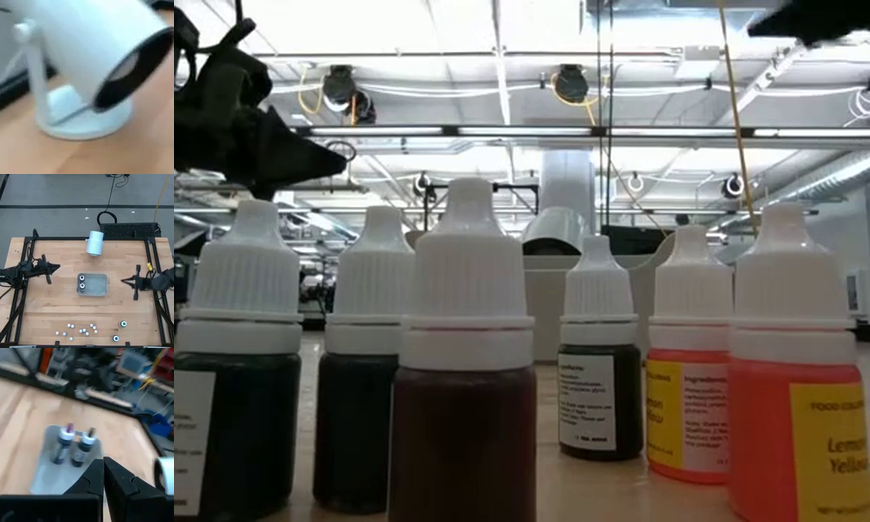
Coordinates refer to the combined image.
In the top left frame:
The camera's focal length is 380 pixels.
How far does the spot at (143, 103) sit from the spot at (156, 105)? I need it in metres. Answer in JSON.
Answer: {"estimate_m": 0.015}
How far does the spot at (46, 166) sit from the spot at (133, 114)? I need it in metres. Answer in JSON.
Answer: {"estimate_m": 0.112}
How far does the spot at (127, 161) sit from the spot at (115, 51)? I need it in metres. Answer in JSON.
Answer: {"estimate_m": 0.109}
Relative to the camera, is the spot at (115, 51) nearer than the spot at (79, 135)? Answer in JSON.
Answer: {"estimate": true}
How far away does the spot at (46, 166) sit from the point where this was shot? I need it in metres. Answer in JSON.
Answer: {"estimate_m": 0.371}
Is the camera closer to the spot at (127, 161) than to the spot at (156, 105)? Answer in JSON.
Answer: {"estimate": true}
